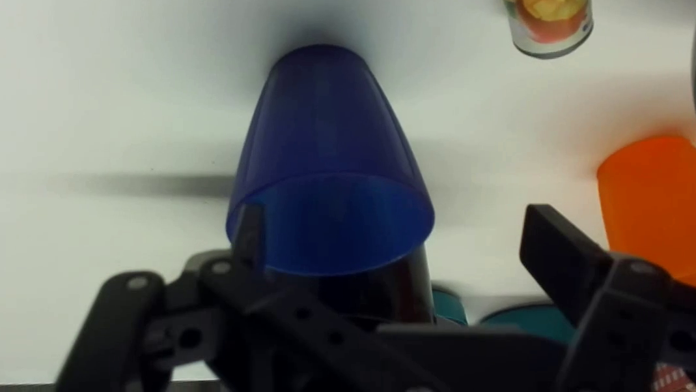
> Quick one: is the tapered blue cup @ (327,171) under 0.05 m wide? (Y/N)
N
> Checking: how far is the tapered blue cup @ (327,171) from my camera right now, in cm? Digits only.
15.0
